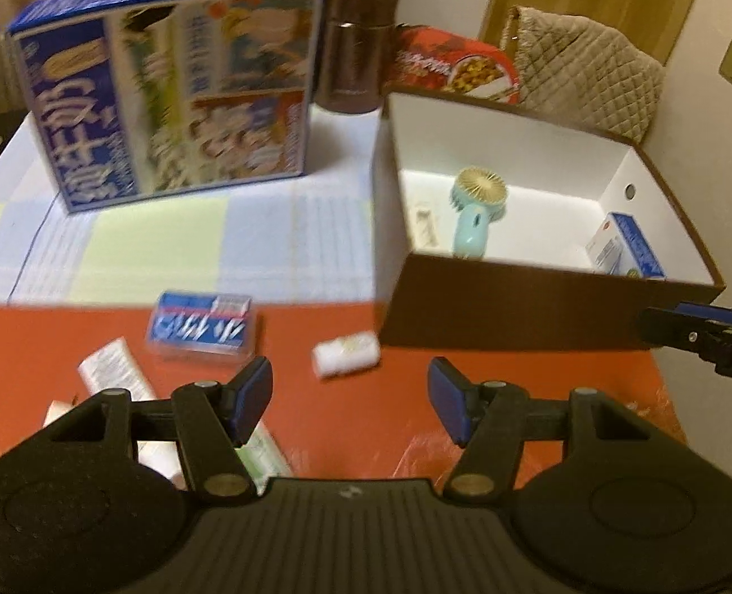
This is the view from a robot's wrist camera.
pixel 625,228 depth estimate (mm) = 403
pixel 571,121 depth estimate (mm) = 434
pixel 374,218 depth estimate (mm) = 421
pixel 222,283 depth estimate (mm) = 361
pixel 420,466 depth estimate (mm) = 296
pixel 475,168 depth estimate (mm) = 463
